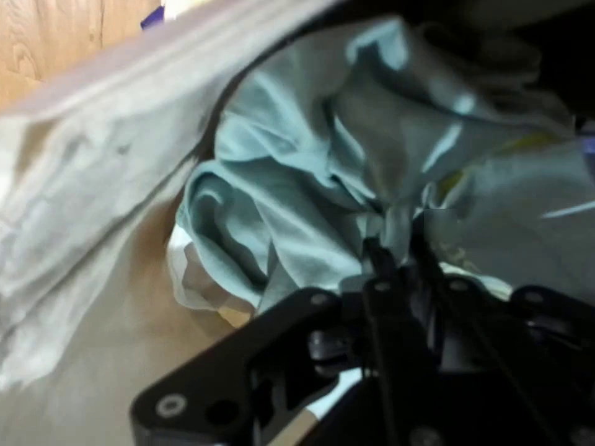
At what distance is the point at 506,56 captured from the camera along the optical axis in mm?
167

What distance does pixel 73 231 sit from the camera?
139 millimetres

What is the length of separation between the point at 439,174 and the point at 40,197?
11.6cm

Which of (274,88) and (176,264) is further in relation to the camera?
(176,264)

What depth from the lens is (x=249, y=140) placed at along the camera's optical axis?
0.15 metres

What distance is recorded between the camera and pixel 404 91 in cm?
15.1

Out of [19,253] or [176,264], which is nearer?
[19,253]

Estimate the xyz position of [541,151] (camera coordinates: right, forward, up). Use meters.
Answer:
(0.083, 0.151, 0.024)

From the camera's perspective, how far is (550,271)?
0.481 feet

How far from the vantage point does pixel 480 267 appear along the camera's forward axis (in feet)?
0.48

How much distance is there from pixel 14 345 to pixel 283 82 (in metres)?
0.11

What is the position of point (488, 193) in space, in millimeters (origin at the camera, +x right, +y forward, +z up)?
(65, 152, 10)

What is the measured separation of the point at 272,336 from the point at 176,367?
25.2 centimetres

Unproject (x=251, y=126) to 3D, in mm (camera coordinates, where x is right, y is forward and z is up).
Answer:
(-15, 149, 32)

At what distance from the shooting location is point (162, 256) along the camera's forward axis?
29.5 centimetres

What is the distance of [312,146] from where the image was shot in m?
0.14

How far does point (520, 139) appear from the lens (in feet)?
0.49

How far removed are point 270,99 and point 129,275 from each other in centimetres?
16.6

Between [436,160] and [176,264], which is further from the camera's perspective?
[176,264]

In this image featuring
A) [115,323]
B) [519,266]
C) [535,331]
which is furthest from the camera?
[115,323]

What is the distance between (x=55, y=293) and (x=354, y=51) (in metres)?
0.12

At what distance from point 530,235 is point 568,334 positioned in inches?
1.92

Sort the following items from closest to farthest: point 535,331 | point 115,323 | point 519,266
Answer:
point 535,331, point 519,266, point 115,323
